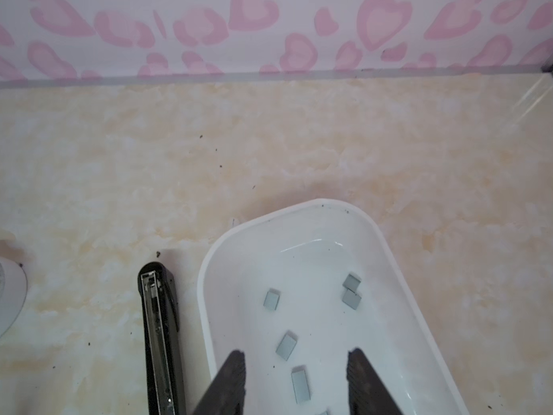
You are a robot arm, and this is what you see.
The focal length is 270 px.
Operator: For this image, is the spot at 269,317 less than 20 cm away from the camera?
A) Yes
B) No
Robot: B
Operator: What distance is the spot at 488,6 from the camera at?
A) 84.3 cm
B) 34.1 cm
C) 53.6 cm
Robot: B
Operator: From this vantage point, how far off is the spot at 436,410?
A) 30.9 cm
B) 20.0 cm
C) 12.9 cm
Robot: B
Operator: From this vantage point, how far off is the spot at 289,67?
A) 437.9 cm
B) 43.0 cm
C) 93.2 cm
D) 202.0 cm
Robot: B
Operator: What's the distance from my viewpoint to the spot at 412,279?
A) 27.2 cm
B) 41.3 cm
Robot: A
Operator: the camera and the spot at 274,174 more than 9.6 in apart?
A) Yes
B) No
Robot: A
